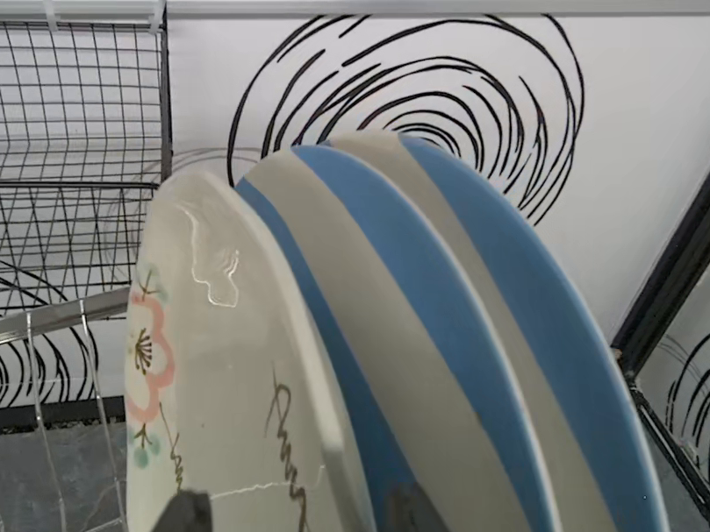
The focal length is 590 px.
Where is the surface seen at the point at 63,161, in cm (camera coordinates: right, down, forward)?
(-22.3, -7.5, 42.1)

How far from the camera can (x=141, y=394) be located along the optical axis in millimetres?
201

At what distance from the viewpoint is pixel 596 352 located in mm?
131

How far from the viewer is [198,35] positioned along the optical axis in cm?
39.7

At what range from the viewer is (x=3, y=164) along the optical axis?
0.411 meters

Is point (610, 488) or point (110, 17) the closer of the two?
point (610, 488)

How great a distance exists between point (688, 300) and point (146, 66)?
0.618m

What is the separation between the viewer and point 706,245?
2.115ft

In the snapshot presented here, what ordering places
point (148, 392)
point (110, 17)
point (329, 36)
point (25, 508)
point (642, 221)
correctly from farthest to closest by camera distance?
point (642, 221) → point (25, 508) → point (329, 36) → point (110, 17) → point (148, 392)

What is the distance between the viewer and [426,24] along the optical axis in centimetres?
43.7

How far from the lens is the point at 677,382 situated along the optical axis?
0.729m

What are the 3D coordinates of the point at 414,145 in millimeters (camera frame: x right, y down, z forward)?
(16, -33, 169)

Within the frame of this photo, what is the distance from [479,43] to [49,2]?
1.030 ft

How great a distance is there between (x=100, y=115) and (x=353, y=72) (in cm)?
19.4

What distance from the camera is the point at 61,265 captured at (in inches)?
20.32

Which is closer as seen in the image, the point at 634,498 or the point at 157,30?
the point at 634,498

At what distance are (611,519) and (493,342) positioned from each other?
3.9cm
